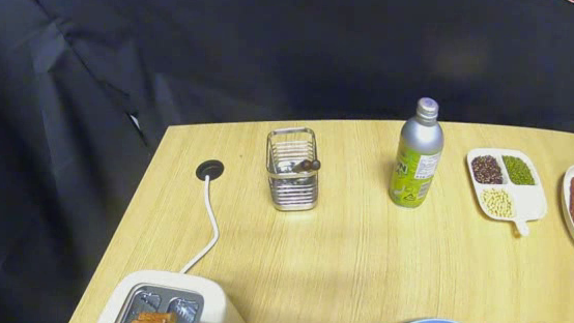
How far off is the spot at (302, 207) from the spot at (182, 248)? I need it in inches. Round it. Answer in a sentence.
They're about 8 in apart.
I want the one farther from the camera, the spot at (260, 76) or the spot at (315, 218). Answer in a sentence.
The spot at (260, 76) lies farther out.
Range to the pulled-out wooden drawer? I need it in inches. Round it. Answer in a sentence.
I'd need a view that shows the pulled-out wooden drawer, and this one doesn't.
Give a pixel on the green bottle, and its distance along the optical axis in inches.
(417, 167), 18 in
Point to the table.
(209, 170)
